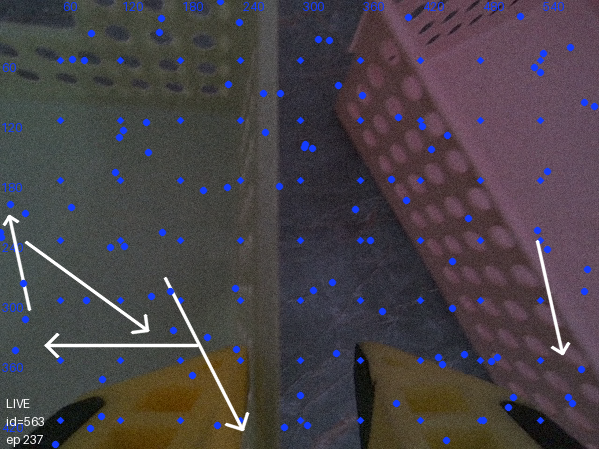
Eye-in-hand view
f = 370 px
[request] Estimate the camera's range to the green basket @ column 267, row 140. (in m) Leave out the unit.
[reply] 0.10
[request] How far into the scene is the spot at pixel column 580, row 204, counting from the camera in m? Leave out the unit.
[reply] 0.21
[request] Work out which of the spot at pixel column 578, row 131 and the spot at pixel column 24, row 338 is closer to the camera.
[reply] spot at pixel column 24, row 338
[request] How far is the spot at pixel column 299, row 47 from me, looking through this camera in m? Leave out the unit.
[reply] 0.19
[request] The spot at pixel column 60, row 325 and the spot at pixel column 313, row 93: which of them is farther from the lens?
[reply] spot at pixel column 313, row 93
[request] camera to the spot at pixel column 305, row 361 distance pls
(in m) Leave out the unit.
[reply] 0.17
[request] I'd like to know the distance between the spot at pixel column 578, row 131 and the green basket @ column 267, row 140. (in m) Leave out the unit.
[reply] 0.21
